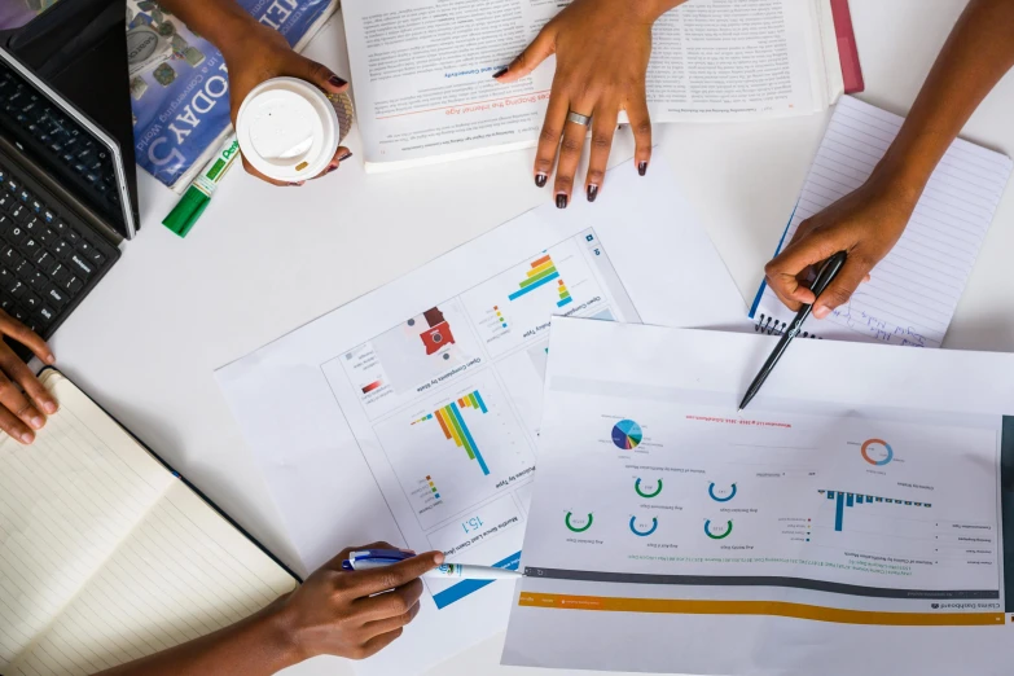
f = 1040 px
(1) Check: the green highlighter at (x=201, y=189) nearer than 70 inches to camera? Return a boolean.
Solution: True
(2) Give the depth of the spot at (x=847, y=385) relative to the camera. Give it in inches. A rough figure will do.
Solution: 32 inches.
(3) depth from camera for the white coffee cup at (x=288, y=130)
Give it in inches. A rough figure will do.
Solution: 30 inches.
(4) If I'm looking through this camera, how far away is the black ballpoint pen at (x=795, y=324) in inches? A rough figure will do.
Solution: 32 inches.
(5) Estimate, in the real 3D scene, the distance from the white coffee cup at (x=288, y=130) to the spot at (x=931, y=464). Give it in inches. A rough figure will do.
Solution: 22 inches.
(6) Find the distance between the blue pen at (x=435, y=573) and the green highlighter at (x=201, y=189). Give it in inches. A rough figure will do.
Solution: 14 inches.
